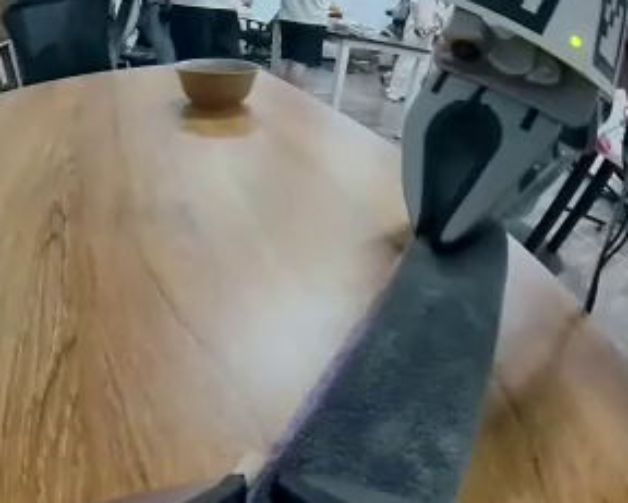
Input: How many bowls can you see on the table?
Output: There is one bowl on the table.
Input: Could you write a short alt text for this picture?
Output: A robot gripper pinches a piece of dark grey fabric above a wooden table in a busy room.
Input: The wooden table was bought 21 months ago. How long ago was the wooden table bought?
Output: 21 months ago
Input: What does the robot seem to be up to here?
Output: Handling or folding a cloth
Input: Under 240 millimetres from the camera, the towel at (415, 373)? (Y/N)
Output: Y
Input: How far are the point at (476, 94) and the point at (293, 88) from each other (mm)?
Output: 431 millimetres
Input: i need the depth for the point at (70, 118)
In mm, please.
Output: 349 millimetres
